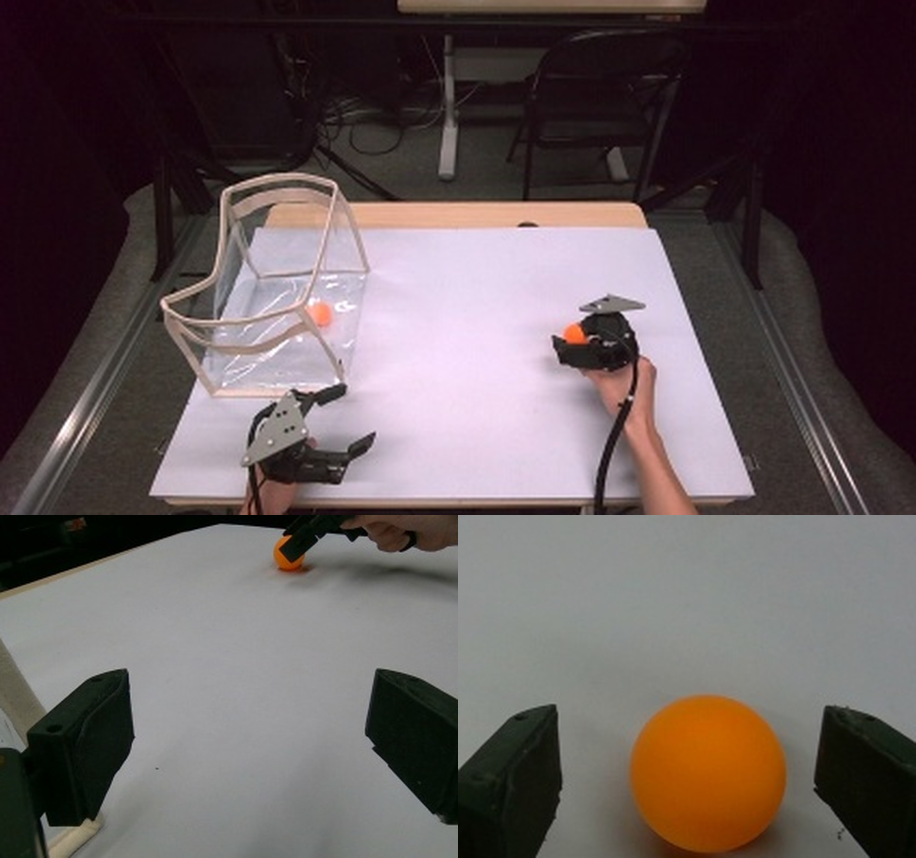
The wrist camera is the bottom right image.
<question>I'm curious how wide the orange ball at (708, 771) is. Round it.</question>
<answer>4 cm.</answer>
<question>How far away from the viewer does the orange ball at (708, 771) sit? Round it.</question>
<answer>9 cm.</answer>
